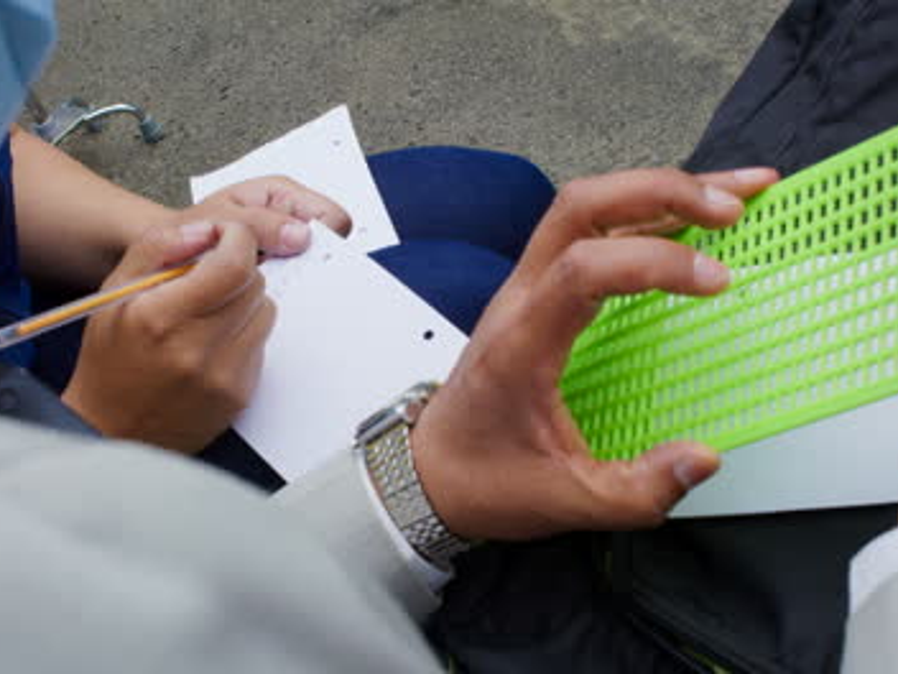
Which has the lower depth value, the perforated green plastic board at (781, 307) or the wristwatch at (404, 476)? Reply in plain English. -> Of the perforated green plastic board at (781, 307) and the wristwatch at (404, 476), the one in front from the camera's view is the perforated green plastic board.
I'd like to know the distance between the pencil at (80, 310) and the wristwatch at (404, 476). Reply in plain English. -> The pencil at (80, 310) and the wristwatch at (404, 476) sit about 17.1 centimeters from each other.
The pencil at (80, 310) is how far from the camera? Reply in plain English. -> Measured from the camera, the pencil at (80, 310) is 66.7 centimeters away.
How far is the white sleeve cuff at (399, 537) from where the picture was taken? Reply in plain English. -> From the lens, the white sleeve cuff at (399, 537) is about 61.4 centimeters away.
